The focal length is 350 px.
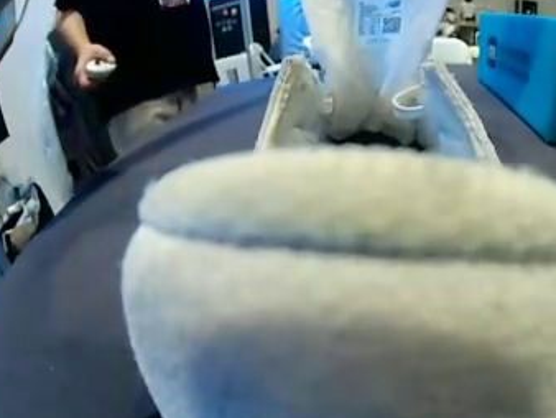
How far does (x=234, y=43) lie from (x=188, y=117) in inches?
170.59

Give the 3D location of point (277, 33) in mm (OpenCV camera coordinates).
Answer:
(-177, -2311, 4227)

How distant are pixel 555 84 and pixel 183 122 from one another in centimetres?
61.2

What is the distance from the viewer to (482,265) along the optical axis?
3.9 cm

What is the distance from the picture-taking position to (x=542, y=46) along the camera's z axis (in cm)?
26.5

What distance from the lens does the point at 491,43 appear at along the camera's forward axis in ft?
1.482

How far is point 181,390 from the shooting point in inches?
1.89

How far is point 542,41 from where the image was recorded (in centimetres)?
26.4

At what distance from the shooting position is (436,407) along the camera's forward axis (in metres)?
0.035

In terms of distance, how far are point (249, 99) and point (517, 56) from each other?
1.624 ft

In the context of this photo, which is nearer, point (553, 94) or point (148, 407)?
point (148, 407)

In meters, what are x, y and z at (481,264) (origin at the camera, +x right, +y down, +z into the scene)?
(0.026, 0.007, 0.039)

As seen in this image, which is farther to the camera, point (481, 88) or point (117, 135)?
point (117, 135)

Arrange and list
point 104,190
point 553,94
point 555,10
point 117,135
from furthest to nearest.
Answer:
point 555,10, point 117,135, point 104,190, point 553,94

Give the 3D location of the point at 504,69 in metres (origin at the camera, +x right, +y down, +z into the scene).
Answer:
(0.307, -0.222, 0.402)

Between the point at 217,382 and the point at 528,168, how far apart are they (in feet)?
1.005

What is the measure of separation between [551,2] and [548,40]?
21.297 feet

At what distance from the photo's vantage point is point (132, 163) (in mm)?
514

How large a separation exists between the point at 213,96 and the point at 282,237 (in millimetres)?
874

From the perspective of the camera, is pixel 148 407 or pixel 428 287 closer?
pixel 428 287

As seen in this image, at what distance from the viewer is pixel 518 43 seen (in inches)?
13.00

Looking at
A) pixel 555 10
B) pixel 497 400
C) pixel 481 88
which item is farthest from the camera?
pixel 555 10

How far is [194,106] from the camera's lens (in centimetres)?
79.6
